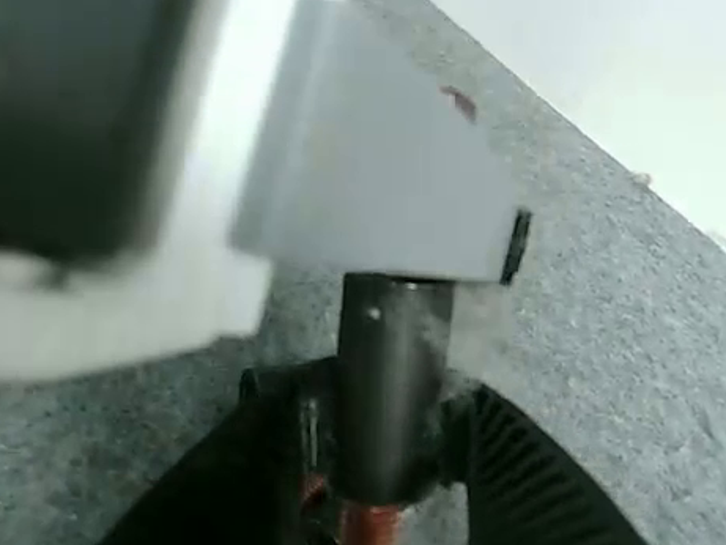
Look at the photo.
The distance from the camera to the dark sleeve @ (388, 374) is 4.5in.
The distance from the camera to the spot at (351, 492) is 4.7in.
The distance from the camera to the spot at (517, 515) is 3.6in.
